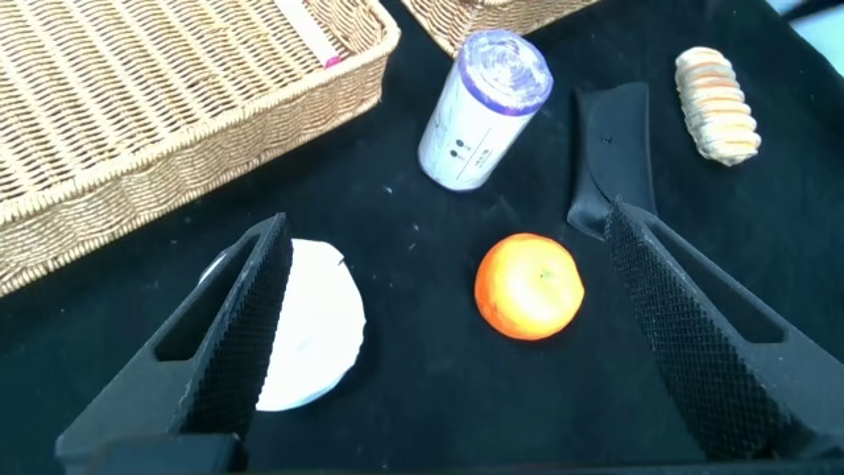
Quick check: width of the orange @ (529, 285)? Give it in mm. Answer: The orange @ (529, 285): about 72 mm.
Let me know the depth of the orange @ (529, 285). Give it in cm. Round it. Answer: The camera is 28 cm from the orange @ (529, 285).
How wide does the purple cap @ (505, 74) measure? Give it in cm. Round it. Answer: Around 6 cm, I'd say.
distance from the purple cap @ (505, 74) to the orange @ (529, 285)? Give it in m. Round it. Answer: Straight line: 0.14 m.
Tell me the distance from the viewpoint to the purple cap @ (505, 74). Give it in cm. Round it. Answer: 26 cm.
